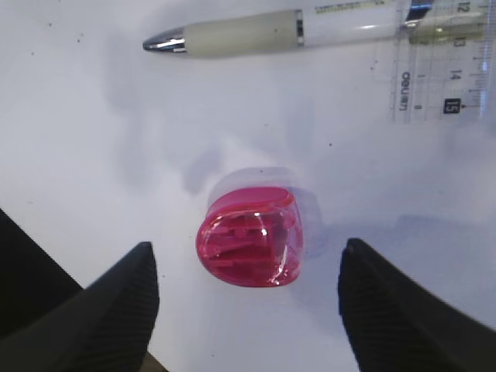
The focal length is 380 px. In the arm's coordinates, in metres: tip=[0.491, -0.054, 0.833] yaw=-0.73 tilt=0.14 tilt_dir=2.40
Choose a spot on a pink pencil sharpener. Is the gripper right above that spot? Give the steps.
Pink pencil sharpener: at (253, 235)
Spot straight below the gripper: (252, 217)
Offset right in the picture ≈ 0.000 m
Offset up in the picture ≈ -0.008 m
Picture right, in the arm's axes = (cos(yaw), sin(yaw)) = (cos(-0.73), sin(-0.73)) = (0.745, -0.667)
Picture up, in the arm's axes = (-sin(yaw), cos(yaw)) = (0.667, 0.745)
Move = offset right · picture right + offset up · picture up = 0.000 · (0.745, -0.667) + (-0.008) · (0.667, 0.745) = (-0.005, -0.006) m
Goal = tip + move = (0.491, -0.054) + (-0.005, -0.006) = (0.486, -0.060) m
Distance to move = √((-0.005)² + (-0.006)²) = 0.008 m
Lined up (within 0.02 m)? 0.008 < 0.02, so yes
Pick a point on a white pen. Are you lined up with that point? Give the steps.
White pen: at (272, 31)
Spot straight below the gripper: (252, 217)
Offset right in the picture ≈ 0.004 m
Offset up in the picture ≈ 0.064 m
Picture right, in the arm's axes = (cos(yaw), sin(yaw)) = (cos(-0.73), sin(-0.73)) = (0.745, -0.667)
Picture up, in the arm's axes = (-sin(yaw), cos(yaw)) = (0.667, 0.745)
Move = offset right · picture right + offset up · picture up = 0.004 · (0.745, -0.667) + 0.064 · (0.667, 0.745) = (0.046, 0.045) m
Goal = tip + move = (0.491, -0.054) + (0.046, 0.045) = (0.537, -0.009) m
Distance to move = √(0.046² + 0.045²) = 0.064 m
Lined up (within 0.02 m)? 0.064 ≥ 0.02, so no
